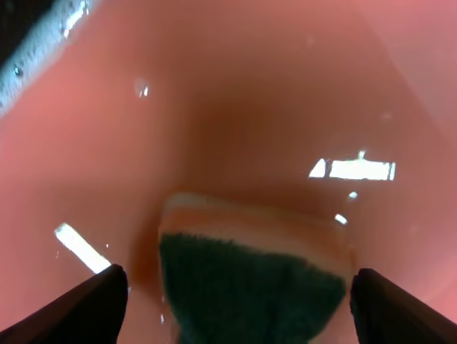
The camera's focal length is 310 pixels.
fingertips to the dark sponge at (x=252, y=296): 0.8 inches.
